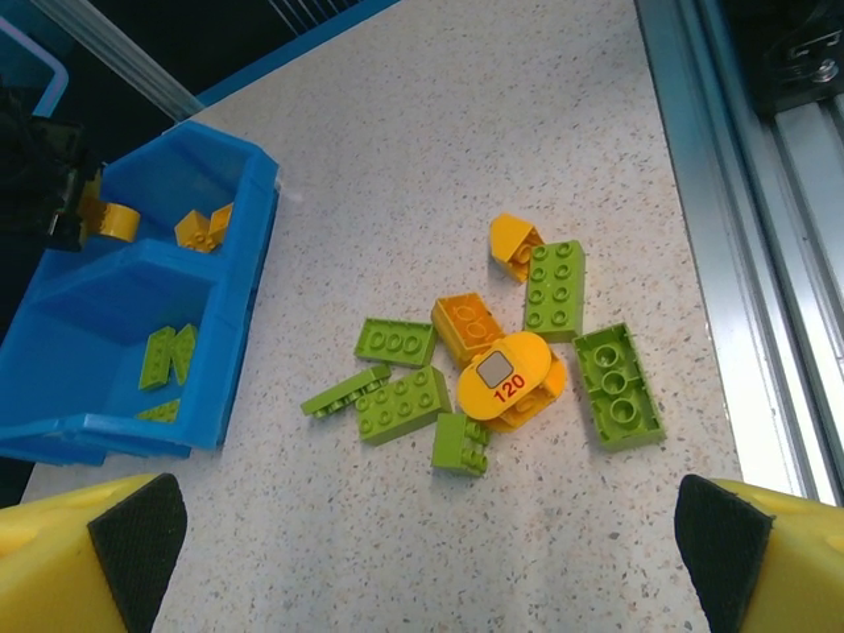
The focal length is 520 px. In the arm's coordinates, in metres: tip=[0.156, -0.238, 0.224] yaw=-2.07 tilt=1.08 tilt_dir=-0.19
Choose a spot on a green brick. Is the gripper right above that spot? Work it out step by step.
Green brick: at (625, 414)
Spot straight below the gripper: (642, 575)
Offset right in the picture ≈ 0.009 m (measured parallel to the ground, though from here the point appears left of the landing spot)
Offset up in the picture ≈ 0.078 m
Picture right, in the arm's axes = (cos(yaw), sin(yaw)) = (cos(-2.07), sin(-2.07)) = (-0.479, -0.878)
Picture up, in the arm's axes = (-sin(yaw), cos(yaw)) = (0.878, -0.479)
Move = offset right × picture right + offset up × picture up = 0.009 × (-0.479, -0.878) + 0.078 × (0.878, -0.479) = (0.064, -0.045) m
Target = tip + move = (0.156, -0.238) + (0.064, -0.045) = (0.220, -0.283) m
Length of the move = √(0.064² + (-0.045)²) = 0.078 m
Lined up (within 0.02 m)? 0.078 ≥ 0.02, so no
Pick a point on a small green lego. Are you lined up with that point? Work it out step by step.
Small green lego: at (405, 405)
Spot straight below the gripper: (642, 575)
Offset right in the picture ≈ -0.127 m
Offset up in the picture ≈ 0.104 m
Picture right, in the arm's axes = (cos(yaw), sin(yaw)) = (cos(-2.07), sin(-2.07)) = (-0.479, -0.878)
Picture up, in the arm's axes = (-sin(yaw), cos(yaw)) = (0.878, -0.479)
Move = offset right × picture right + offset up × picture up = -0.127 × (-0.479, -0.878) + 0.104 × (0.878, -0.479) = (0.152, 0.062) m
Target = tip + move = (0.156, -0.238) + (0.152, 0.062) = (0.308, -0.176) m
Length of the move = √(0.152² + 0.062²) = 0.164 m
Lined up (within 0.02 m)? 0.164 ≥ 0.02, so no
